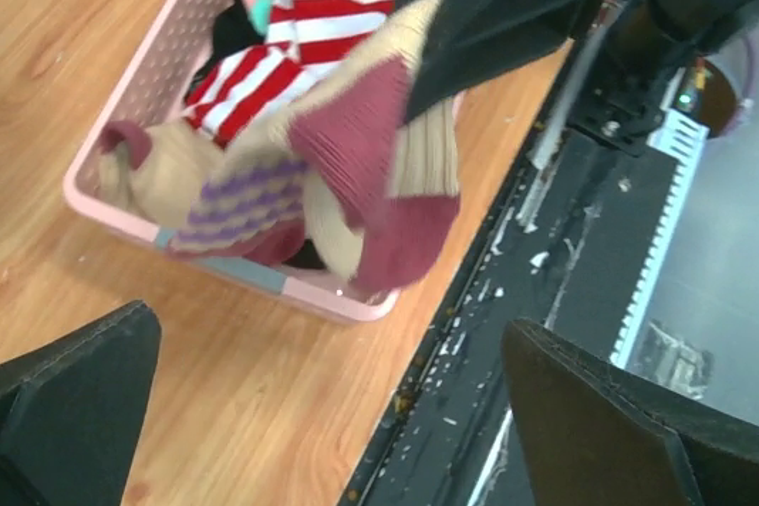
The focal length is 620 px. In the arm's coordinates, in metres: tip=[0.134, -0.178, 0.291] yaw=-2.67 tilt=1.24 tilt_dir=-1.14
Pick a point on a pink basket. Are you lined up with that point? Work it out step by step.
Pink basket: pixel (175, 47)
Going straight down, the gripper lands at: (275, 422)
Error right in the picture ≈ -0.086 m
Error up in the picture ≈ 0.250 m
Picture right, in the arm's axes = (cos(yaw), sin(yaw)) = (cos(-2.67), sin(-2.67)) = (-0.891, -0.454)
Picture up, in the arm's axes = (-sin(yaw), cos(yaw)) = (0.454, -0.891)
Move = error right × picture right + error up × picture up = -0.086 × (-0.891, -0.454) + 0.250 × (0.454, -0.891) = (0.190, -0.184) m
Goal = tip + move = (0.134, -0.178) + (0.190, -0.184) = (0.324, -0.362) m
Length of the move = √(0.190² + (-0.184)²) = 0.264 m
Lined up (within 0.02 m)? 0.264 ≥ 0.02, so no
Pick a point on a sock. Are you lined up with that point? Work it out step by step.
Sock: pixel (158, 161)
Going straight down, the gripper lands at: (275, 422)
Error right in the picture ≈ -0.089 m
Error up in the picture ≈ 0.166 m
Picture right, in the arm's axes = (cos(yaw), sin(yaw)) = (cos(-2.67), sin(-2.67)) = (-0.891, -0.454)
Picture up, in the arm's axes = (-sin(yaw), cos(yaw)) = (0.454, -0.891)
Move = error right × picture right + error up × picture up = -0.089 × (-0.891, -0.454) + 0.166 × (0.454, -0.891) = (0.155, -0.108) m
Goal = tip + move = (0.134, -0.178) + (0.155, -0.108) = (0.289, -0.286) m
Length of the move = √(0.155² + (-0.108)²) = 0.189 m
Lined up (within 0.02 m)? 0.189 ≥ 0.02, so no
